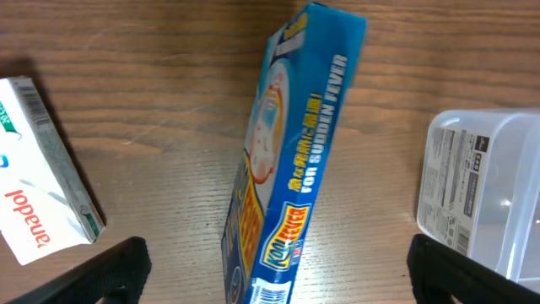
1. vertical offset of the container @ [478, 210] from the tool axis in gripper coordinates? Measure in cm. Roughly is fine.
down by 4
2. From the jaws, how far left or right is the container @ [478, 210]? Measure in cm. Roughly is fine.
right by 14
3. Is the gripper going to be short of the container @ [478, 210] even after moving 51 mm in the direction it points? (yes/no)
Yes
